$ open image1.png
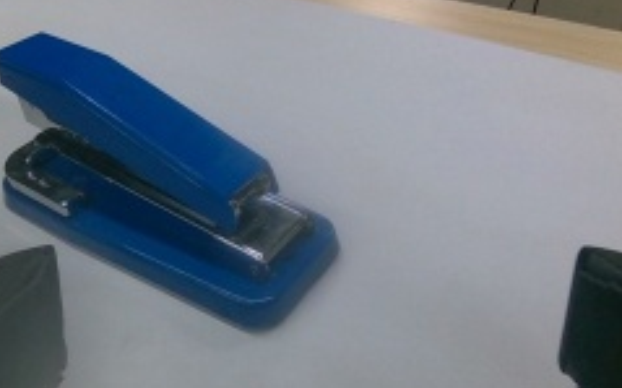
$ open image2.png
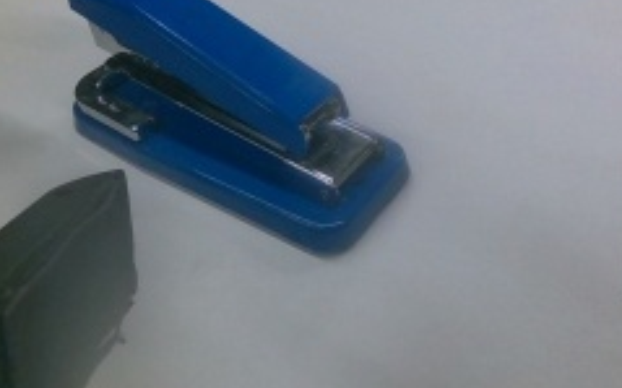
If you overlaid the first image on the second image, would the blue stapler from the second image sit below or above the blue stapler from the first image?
above
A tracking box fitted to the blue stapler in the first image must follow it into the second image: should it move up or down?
up
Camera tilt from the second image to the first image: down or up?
up
